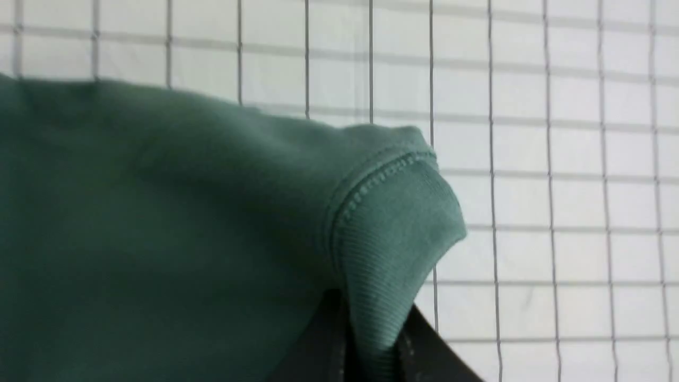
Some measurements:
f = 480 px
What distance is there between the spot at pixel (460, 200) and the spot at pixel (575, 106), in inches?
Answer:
4.7 in.
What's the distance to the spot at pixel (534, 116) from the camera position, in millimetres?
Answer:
367 mm.
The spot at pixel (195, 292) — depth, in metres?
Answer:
0.211 m.
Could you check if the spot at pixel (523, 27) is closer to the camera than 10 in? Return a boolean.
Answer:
False
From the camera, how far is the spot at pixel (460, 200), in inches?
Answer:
13.9 in.
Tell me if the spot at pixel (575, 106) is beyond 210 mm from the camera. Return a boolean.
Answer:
True
